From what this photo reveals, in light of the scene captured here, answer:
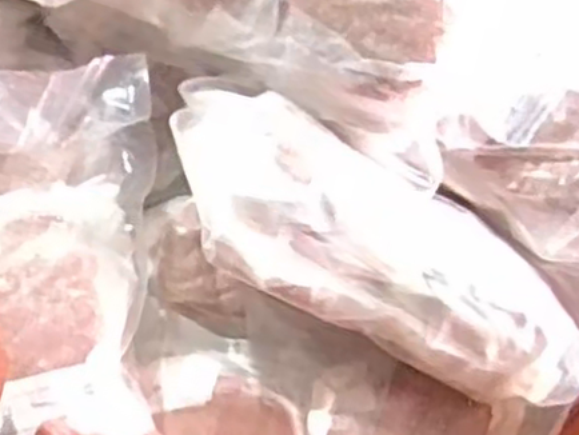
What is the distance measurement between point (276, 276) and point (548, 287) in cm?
14.2

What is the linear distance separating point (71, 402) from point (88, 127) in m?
0.13

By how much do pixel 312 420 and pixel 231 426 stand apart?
0.04 meters

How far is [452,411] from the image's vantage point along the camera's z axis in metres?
0.41

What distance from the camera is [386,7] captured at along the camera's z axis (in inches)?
15.87

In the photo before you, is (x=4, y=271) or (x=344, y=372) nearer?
(x=4, y=271)

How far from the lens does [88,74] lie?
0.40 metres

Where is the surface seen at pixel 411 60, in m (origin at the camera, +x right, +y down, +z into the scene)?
(0.052, -0.067, 0.398)

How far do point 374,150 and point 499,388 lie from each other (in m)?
0.12

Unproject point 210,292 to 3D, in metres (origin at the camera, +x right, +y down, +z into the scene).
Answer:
(-0.040, 0.037, 0.459)

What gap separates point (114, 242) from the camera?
38.6cm

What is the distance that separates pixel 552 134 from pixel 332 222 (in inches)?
5.27

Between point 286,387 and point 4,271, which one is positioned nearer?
point 4,271

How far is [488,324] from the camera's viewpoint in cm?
37.8

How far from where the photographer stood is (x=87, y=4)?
18.11 inches

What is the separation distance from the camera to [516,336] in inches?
14.99

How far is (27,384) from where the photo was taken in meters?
0.34

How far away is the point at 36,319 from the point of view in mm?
344

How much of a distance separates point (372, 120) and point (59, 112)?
138 mm

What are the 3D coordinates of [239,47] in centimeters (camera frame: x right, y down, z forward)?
(-2.3, -8.0, 42.8)
